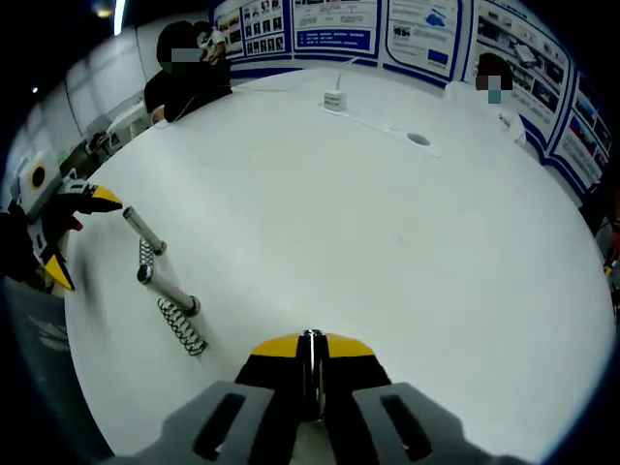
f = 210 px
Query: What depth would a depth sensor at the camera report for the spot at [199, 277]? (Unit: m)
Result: 0.144m
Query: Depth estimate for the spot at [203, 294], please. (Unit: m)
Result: 0.136m
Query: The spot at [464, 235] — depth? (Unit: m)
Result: 0.164m
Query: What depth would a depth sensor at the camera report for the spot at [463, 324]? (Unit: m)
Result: 0.117m
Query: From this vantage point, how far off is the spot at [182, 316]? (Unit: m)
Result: 0.123m
